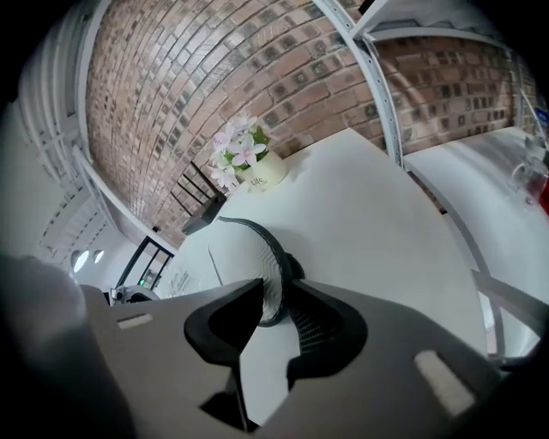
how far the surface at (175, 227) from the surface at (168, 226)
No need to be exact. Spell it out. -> One hundred fifty-four millimetres.
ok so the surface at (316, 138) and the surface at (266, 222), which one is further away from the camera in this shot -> The surface at (316, 138).
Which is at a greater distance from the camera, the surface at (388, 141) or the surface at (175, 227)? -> The surface at (175, 227).
